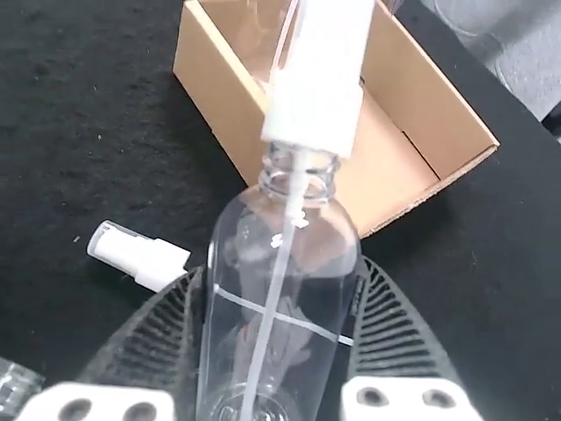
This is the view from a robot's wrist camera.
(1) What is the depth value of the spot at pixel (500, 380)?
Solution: about 23.6 cm
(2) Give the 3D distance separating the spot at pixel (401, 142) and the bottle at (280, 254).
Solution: about 22.4 cm
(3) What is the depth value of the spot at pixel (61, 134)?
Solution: about 20.0 cm
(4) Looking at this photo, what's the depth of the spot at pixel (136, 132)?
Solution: about 21.6 cm
